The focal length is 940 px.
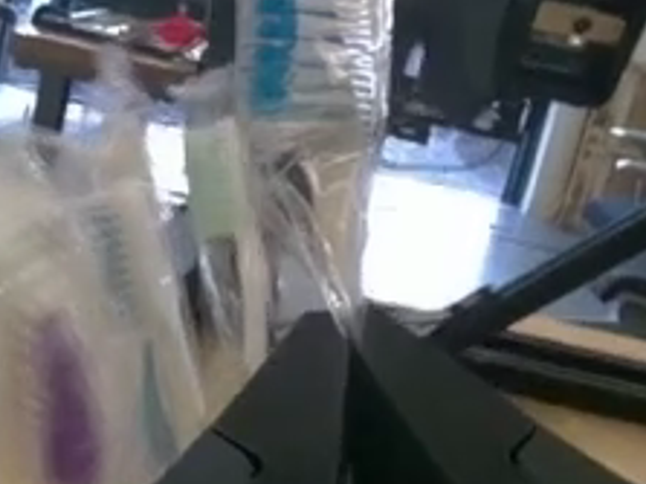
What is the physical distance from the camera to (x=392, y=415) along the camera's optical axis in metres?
0.081

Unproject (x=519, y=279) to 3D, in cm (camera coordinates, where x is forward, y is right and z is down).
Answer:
(61.9, 12.6, 2.4)

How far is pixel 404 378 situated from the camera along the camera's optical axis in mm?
87

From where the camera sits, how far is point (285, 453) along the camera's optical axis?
71 millimetres

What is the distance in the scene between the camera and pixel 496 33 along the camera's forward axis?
0.874ft

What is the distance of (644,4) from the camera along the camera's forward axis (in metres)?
0.305

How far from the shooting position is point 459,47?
273mm

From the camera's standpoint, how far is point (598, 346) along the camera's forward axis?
2.390 feet

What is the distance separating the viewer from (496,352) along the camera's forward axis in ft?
2.099

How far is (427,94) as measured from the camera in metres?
0.280
